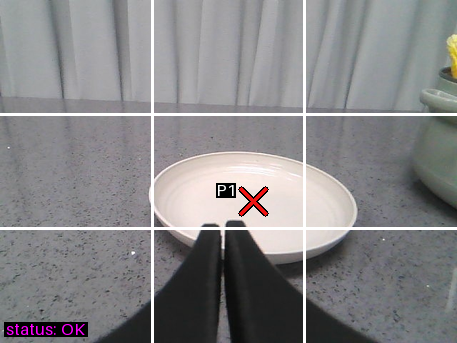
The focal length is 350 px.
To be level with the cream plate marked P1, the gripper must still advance 23 centimetres.
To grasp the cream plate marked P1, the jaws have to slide right.
